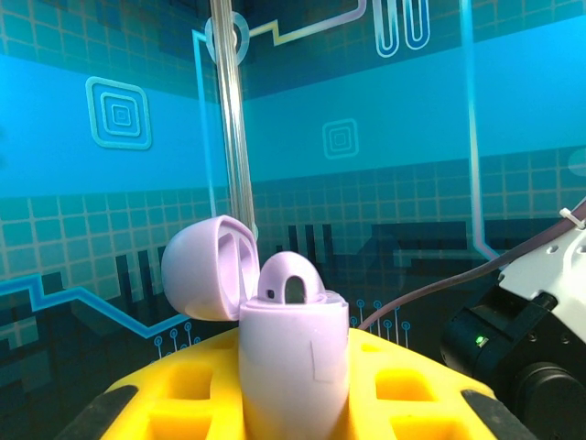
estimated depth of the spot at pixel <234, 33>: 81.9 cm.
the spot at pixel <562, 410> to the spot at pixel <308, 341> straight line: 18.9 cm.
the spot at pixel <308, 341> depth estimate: 6.1 cm.
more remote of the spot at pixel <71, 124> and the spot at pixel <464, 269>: The spot at pixel <464, 269>.
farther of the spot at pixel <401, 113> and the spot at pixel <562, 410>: The spot at pixel <401, 113>.
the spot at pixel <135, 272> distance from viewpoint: 62.4 cm.
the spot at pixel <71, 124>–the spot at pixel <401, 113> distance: 55.7 cm.
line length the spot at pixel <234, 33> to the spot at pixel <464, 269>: 70.7 cm.
